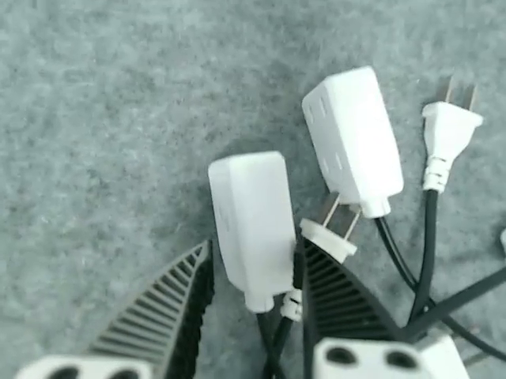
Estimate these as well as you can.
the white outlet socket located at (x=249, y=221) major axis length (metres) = 0.056
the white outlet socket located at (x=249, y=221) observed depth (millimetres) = 120
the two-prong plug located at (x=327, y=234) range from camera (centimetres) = 14.2
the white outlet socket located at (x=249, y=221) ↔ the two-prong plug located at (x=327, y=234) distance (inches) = 1.5
